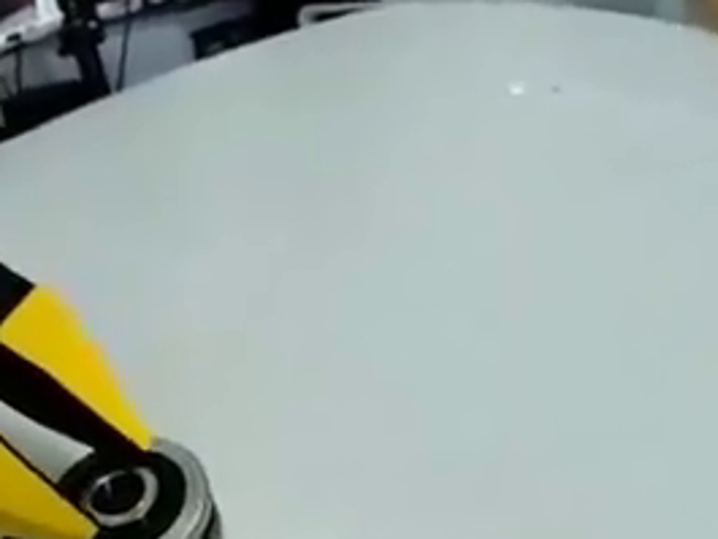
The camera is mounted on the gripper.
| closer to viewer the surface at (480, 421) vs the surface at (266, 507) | the surface at (266, 507) |
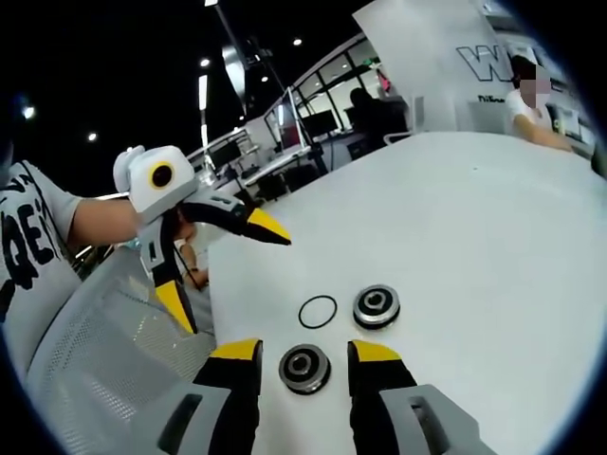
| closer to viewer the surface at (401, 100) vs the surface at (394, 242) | the surface at (394, 242) |
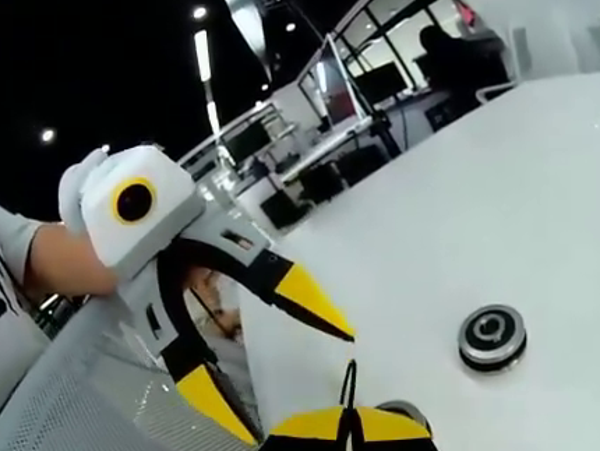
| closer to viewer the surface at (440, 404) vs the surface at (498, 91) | the surface at (440, 404) |
